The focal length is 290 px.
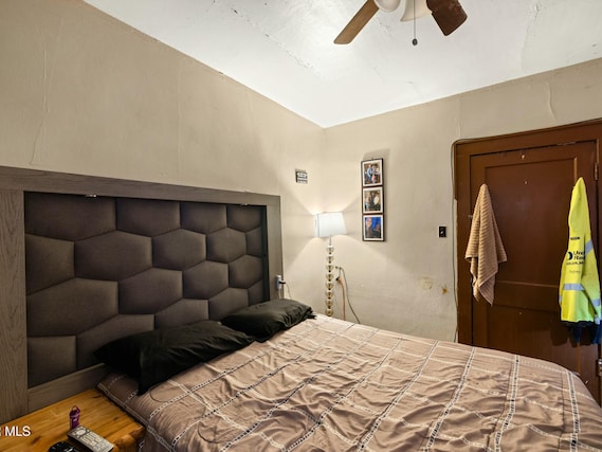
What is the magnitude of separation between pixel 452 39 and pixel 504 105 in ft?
3.17

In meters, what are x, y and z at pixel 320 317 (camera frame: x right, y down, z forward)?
(0.16, 0.77, 2.46)

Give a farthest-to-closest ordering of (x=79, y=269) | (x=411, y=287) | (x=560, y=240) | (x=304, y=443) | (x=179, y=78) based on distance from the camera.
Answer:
(x=411, y=287)
(x=560, y=240)
(x=179, y=78)
(x=79, y=269)
(x=304, y=443)

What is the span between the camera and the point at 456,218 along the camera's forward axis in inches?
106

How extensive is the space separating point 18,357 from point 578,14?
3340 mm

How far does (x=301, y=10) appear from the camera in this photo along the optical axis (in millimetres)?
1595

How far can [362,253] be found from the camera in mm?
3214

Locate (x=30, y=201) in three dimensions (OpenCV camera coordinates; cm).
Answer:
(-124, -11, 131)

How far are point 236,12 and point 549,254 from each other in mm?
2813

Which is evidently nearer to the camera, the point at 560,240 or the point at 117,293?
the point at 117,293

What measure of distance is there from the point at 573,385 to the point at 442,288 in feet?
4.55

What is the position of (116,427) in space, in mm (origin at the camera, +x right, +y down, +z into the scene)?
(-766, 836, 1193)

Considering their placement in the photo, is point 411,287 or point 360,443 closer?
point 360,443

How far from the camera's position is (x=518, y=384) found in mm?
1399

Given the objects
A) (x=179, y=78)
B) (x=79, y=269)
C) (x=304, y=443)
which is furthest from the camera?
(x=179, y=78)

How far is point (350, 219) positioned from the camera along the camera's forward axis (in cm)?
328

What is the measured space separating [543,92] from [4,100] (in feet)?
11.2

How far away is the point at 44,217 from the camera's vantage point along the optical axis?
1349mm

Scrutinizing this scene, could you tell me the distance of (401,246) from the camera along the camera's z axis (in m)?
2.98

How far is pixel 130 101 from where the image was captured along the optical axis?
169 cm

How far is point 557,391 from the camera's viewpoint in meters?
1.33

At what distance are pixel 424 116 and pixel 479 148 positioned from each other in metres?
0.58

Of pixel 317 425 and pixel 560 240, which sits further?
pixel 560 240
